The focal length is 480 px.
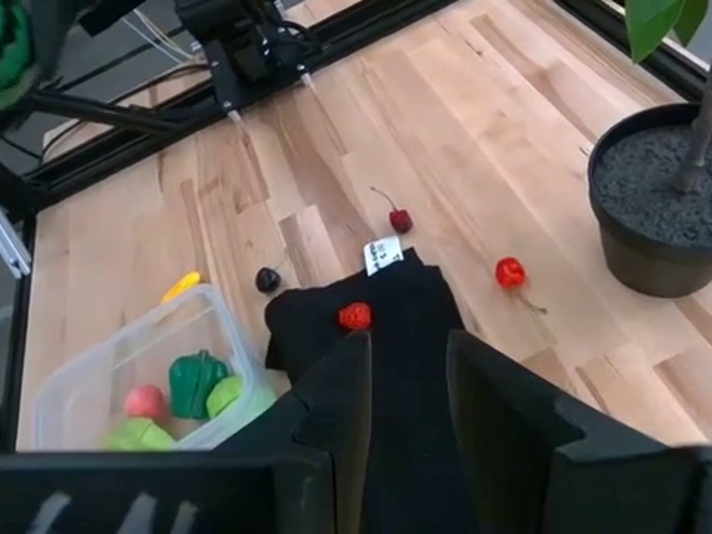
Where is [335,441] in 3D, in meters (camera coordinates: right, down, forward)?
(-0.002, 0.022, 0.061)

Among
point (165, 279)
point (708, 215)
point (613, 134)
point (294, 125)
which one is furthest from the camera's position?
point (294, 125)

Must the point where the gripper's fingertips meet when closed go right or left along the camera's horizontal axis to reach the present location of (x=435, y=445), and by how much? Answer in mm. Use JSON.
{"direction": "right", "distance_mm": 43}

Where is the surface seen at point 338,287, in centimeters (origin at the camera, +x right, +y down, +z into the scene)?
(-1.5, 1.8, 44.1)

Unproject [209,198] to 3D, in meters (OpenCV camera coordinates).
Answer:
(-0.174, -0.082, 0.578)

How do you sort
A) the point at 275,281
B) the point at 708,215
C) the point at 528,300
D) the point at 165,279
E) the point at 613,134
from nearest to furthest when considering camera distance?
the point at 708,215
the point at 613,134
the point at 528,300
the point at 275,281
the point at 165,279

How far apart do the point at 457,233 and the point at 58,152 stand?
0.625 meters

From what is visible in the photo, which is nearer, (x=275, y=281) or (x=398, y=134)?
(x=275, y=281)

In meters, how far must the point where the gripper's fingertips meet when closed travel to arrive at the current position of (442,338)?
0.285

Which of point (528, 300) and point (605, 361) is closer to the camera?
point (605, 361)

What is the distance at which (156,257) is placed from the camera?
0.551 metres

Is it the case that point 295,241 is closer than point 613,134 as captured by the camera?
No

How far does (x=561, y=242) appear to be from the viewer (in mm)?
407

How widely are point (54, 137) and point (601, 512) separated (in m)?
0.897

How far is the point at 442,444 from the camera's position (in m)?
0.339

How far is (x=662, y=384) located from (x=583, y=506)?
13.38 inches

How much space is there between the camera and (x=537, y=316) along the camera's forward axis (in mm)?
380

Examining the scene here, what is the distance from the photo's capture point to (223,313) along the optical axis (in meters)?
0.372

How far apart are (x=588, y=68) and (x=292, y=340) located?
1.371 feet

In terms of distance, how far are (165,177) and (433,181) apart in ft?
1.166

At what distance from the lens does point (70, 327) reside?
533 millimetres

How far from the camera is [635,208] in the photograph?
0.312 metres

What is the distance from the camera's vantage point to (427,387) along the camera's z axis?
0.364 metres

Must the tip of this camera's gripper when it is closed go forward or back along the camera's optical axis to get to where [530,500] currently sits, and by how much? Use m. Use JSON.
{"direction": "back", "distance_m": 0.045}

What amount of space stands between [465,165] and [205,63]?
0.466 meters

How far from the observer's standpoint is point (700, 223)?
29.2 centimetres

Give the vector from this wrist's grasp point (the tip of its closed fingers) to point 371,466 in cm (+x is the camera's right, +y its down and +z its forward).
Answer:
(-0.2, 12.8, 24.4)
